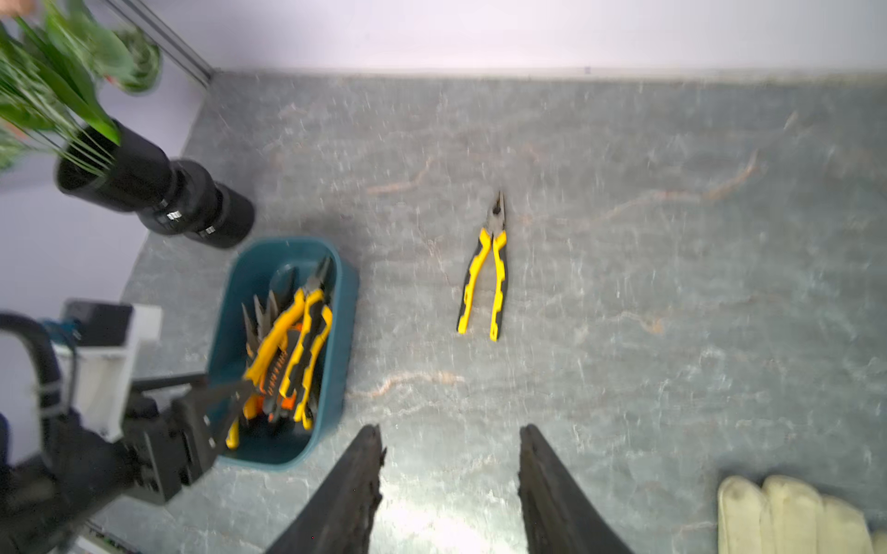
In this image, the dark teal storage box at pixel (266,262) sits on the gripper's left.
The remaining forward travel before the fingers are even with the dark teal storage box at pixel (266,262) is 319mm.
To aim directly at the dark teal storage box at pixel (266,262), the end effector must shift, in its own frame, down.
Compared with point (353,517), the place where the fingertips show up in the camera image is higher.
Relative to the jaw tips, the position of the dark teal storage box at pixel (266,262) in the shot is higher.
